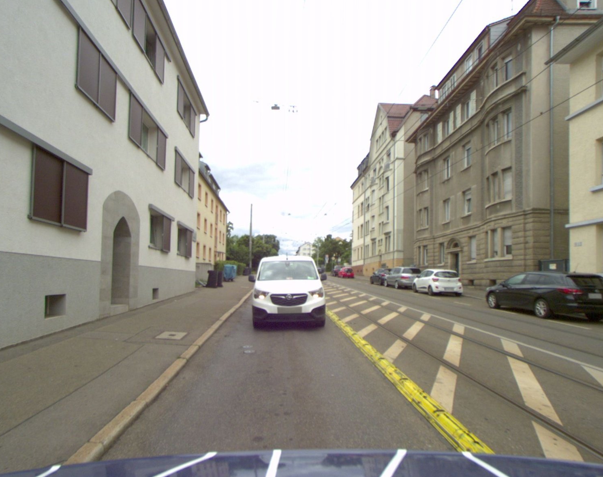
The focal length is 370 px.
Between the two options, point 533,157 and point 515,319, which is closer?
point 515,319

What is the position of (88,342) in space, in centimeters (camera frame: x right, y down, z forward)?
(-408, 199, 664)

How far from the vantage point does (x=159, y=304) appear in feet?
40.9

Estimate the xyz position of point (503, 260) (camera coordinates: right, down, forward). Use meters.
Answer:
(10.86, 1.27, 20.82)

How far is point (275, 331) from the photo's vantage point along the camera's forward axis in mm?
9041

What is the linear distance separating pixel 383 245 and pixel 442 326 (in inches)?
1344

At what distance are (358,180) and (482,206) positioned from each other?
116 feet

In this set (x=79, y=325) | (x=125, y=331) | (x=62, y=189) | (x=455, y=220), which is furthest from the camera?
(x=455, y=220)

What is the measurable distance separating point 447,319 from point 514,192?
478 inches

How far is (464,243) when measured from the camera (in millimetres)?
26019

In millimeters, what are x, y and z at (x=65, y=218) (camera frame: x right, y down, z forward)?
(-4536, -375, 6825)

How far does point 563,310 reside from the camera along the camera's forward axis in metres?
11.0

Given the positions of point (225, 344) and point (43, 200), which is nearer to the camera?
point (43, 200)

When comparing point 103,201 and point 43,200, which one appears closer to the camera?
point 43,200

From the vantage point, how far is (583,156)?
51.9 feet

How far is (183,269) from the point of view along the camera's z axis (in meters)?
15.8

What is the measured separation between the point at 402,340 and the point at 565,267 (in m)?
13.1

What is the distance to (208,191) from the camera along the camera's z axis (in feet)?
118

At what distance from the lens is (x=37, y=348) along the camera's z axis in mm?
5983

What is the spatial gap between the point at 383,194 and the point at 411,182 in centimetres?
379

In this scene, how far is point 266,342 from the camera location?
7692 mm

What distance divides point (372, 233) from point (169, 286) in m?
37.0

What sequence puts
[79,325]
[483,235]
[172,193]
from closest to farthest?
[79,325], [172,193], [483,235]
